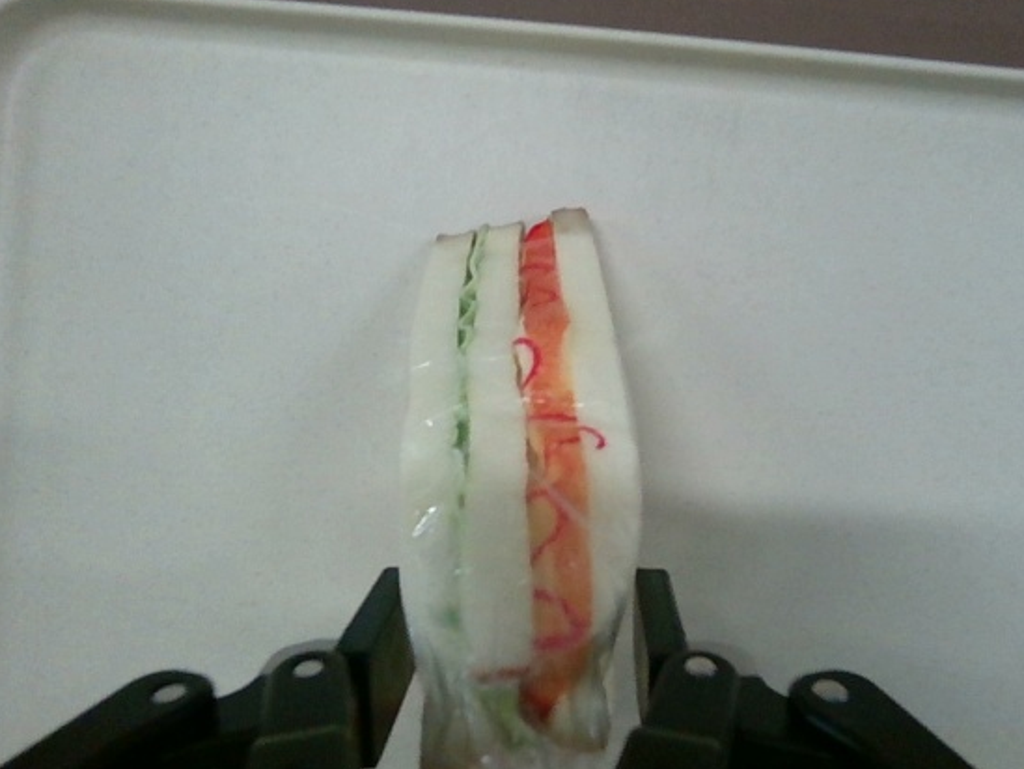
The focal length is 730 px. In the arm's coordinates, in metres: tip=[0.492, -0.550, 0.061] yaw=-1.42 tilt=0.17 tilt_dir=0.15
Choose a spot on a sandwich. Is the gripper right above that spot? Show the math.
Sandwich: pixel (521, 489)
Going straight down, the gripper lands at: (529, 601)
Error right in the image ≈ 0.000 m
Error up in the image ≈ 0.028 m
Image right, in the arm's axes = (cos(yaw), sin(yaw)) = (cos(-1.42), sin(-1.42)) = (0.150, -0.989)
Image up, in the arm's axes = (-sin(yaw), cos(yaw)) = (0.989, 0.150)
Move = error right × image right + error up × image up = 0.000 × (0.150, -0.989) + 0.028 × (0.989, 0.150) = (0.028, 0.004) m
Target = tip + move = (0.492, -0.550) + (0.028, 0.004) = (0.520, -0.546) m
Length of the move = √(0.028² + 0.004²) = 0.028 m
Lined up (within 0.02 m)? 0.028 ≥ 0.02, so no
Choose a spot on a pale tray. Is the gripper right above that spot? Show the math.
Pale tray: pixel (913, 286)
Going straight down, the gripper lands at: (529, 601)
Error right in the image ≈ 0.115 m
Error up in the image ≈ 0.078 m
Image right, in the arm's axes = (cos(yaw), sin(yaw)) = (cos(-1.42), sin(-1.42)) = (0.150, -0.989)
Image up, in the arm's axes = (-sin(yaw), cos(yaw)) = (0.989, 0.150)
Move = error right × image right + error up × image up = 0.115 × (0.150, -0.989) + 0.078 × (0.989, 0.150) = (0.094, -0.102) m
Target = tip + move = (0.492, -0.550) + (0.094, -0.102) = (0.586, -0.652) m
Length of the move = √(0.094² + (-0.102)²) = 0.139 m
Lined up (within 0.02 m)? 0.139 ≥ 0.02, so no
